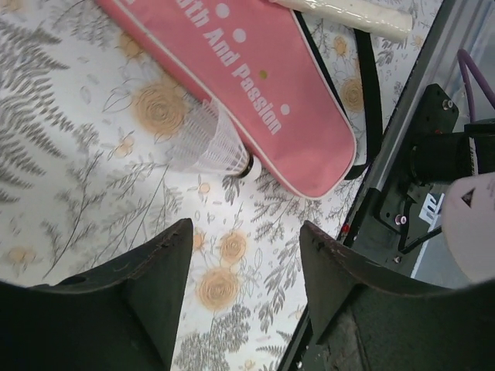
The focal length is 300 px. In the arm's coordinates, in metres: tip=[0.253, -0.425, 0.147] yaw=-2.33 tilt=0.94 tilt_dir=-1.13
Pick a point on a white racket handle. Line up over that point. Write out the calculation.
White racket handle: pixel (348, 11)
Where the gripper would land: (180, 208)
Gap right in the image: about 0.151 m
Gap up in the image: about 0.192 m
Image right, in the arm's axes = (cos(yaw), sin(yaw)) = (cos(-2.33), sin(-2.33)) = (-0.688, -0.725)
Image up, in the arm's axes = (-sin(yaw), cos(yaw)) = (0.725, -0.688)
Move = gap right * image right + gap up * image up = 0.151 * (-0.688, -0.725) + 0.192 * (0.725, -0.688) = (0.035, -0.242) m
Goal = tip + move = (0.253, -0.425) + (0.035, -0.242) = (0.288, -0.667) m
Length of the move = sqrt(0.035^2 + (-0.242)^2) = 0.245 m
Lined up before moving (within 0.02 m)? 0.245 >= 0.02, so no
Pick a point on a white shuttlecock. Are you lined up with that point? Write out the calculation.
White shuttlecock: pixel (209, 142)
Where the gripper would land: (180, 208)
Gap right in the image: about 0.006 m
Gap up in the image: about 0.051 m
Image right, in the arm's axes = (cos(yaw), sin(yaw)) = (cos(-2.33), sin(-2.33)) = (-0.688, -0.725)
Image up, in the arm's axes = (-sin(yaw), cos(yaw)) = (0.725, -0.688)
Move = gap right * image right + gap up * image up = 0.006 * (-0.688, -0.725) + 0.051 * (0.725, -0.688) = (0.033, -0.039) m
Goal = tip + move = (0.253, -0.425) + (0.033, -0.039) = (0.286, -0.464) m
Length of the move = sqrt(0.033^2 + (-0.039)^2) = 0.051 m
Lined up (within 0.02 m)? 0.051 >= 0.02, so no
